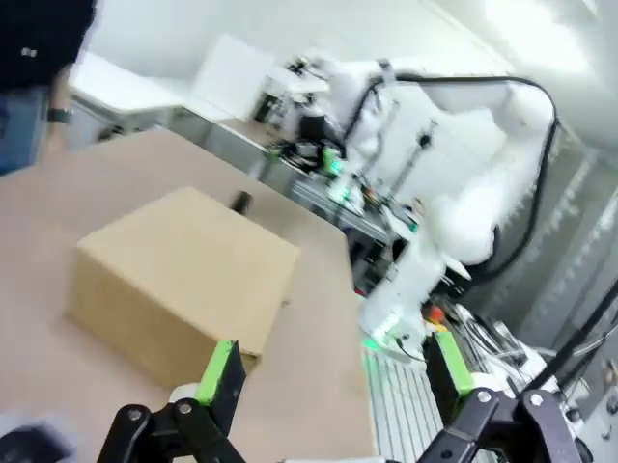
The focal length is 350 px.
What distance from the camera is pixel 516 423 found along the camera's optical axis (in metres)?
0.079

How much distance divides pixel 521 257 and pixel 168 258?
3.625 metres

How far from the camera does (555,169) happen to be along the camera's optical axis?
10.240ft

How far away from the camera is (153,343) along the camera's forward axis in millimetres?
277

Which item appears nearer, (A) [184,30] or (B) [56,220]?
(B) [56,220]

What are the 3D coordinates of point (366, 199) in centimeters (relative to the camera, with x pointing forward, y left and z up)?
(213.4, -35.0, 23.3)

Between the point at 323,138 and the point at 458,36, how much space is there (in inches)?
118.93

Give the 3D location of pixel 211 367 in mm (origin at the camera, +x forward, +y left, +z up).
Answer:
(115, 35, -47)

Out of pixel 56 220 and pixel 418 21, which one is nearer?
pixel 56 220

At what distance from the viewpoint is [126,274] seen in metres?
0.259

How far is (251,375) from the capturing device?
14.31 inches

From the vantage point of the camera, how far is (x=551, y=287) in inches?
99.72

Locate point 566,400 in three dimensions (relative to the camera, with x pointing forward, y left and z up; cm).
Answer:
(87.9, -88.8, -56.9)

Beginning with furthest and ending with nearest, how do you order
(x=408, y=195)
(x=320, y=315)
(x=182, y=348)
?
(x=408, y=195), (x=320, y=315), (x=182, y=348)

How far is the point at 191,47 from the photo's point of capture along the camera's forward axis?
259.3 cm

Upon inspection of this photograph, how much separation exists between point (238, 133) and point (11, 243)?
1597mm

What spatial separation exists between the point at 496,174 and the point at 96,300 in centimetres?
73.7

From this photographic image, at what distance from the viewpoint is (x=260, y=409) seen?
1.078ft

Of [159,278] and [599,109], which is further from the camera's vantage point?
[599,109]

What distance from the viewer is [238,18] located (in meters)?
2.689

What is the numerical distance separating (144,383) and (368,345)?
2.039 feet

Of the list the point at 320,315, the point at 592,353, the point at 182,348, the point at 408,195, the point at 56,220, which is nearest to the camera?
the point at 182,348

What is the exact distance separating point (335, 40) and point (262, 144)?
1.648 m
